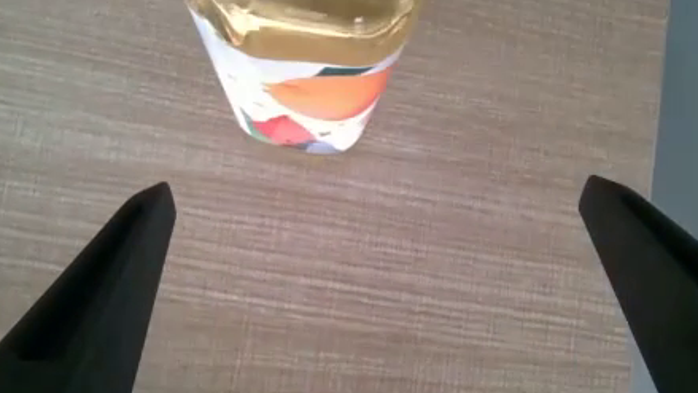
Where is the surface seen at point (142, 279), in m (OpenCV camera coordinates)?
(-0.041, 0.016, 0.100)

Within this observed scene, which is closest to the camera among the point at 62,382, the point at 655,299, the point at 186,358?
the point at 62,382

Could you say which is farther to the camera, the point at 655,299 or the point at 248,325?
the point at 248,325

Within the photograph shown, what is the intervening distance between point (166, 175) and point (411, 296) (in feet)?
0.427

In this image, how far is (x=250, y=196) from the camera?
24.7cm

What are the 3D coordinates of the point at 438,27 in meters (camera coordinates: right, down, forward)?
(0.045, -0.085, 0.268)

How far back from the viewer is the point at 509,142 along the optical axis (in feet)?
0.866

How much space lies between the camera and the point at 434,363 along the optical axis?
24.6 centimetres

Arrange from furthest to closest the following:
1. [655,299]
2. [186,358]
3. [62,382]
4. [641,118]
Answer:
[641,118] → [186,358] → [655,299] → [62,382]

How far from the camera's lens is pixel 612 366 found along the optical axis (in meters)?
0.255

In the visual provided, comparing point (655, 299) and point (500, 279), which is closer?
point (655, 299)

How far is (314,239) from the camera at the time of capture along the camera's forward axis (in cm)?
24.7

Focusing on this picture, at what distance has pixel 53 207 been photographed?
0.775 feet

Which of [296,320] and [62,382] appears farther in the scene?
[296,320]

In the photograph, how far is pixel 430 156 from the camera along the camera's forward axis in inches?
10.19

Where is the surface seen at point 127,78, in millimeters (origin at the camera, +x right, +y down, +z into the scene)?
(-106, -56, 248)

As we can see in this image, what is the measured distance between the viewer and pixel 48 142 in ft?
0.787

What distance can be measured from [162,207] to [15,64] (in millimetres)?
188

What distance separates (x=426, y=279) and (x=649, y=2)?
0.624 ft

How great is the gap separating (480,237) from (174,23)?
18.3cm

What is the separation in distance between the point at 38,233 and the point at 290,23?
0.182 metres

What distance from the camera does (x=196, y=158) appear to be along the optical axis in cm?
24.6

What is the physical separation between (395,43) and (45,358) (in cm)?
10.2
